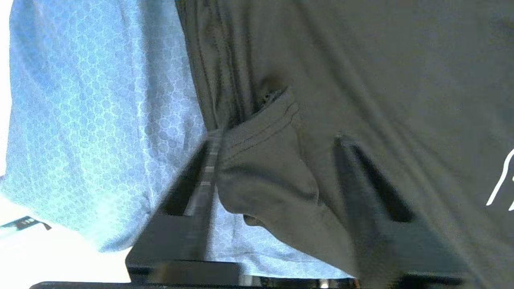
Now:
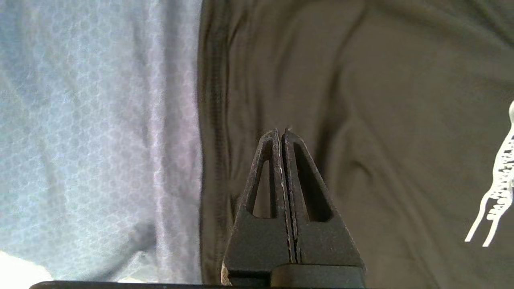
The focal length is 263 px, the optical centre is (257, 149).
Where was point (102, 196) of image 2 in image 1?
[112, 167]
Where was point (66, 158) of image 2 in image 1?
[78, 134]
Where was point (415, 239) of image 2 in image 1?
[426, 203]
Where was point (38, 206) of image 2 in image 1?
[64, 178]
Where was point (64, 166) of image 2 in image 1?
[78, 142]
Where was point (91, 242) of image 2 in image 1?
[109, 209]
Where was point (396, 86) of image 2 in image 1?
[392, 41]
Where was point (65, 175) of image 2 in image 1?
[79, 149]
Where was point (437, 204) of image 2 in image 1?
[450, 165]
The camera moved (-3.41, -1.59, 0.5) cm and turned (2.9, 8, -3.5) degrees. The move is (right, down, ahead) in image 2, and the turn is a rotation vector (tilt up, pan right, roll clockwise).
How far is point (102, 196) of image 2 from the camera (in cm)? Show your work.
Match in image 1: (112, 167)
Lens distortion: small
Corrected for the turn = (112, 167) rotated by (-2.9, -8, 3.5) degrees = (58, 172)
Disparity in x = 58 - 102 = -44 px
Pixels from centre = 58 - 257 = -199 px
Depth = (focal length * move right - pixels from centre * move ahead) / disparity = (263 * (-3.41) - (-199) * 0.5) / (-44) = (-896.83 - (-99.5)) / (-44) = -797.33 / (-44) = 18.1 cm
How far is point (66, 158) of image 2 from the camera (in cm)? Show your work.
Match in image 1: (78, 134)
Lens distortion: small
Corrected for the turn = (78, 134) rotated by (-2.9, -8, 3.5) degrees = (20, 133)
Disparity in x = 20 - 66 = -46 px
Pixels from centre = 20 - 257 = -237 px
Depth = (focal length * move right - pixels from centre * move ahead) / disparity = (263 * (-3.41) - (-237) * 0.5) / (-46) = (-896.83 - (-118.5)) / (-46) = -778.33 / (-46) = 16.9 cm
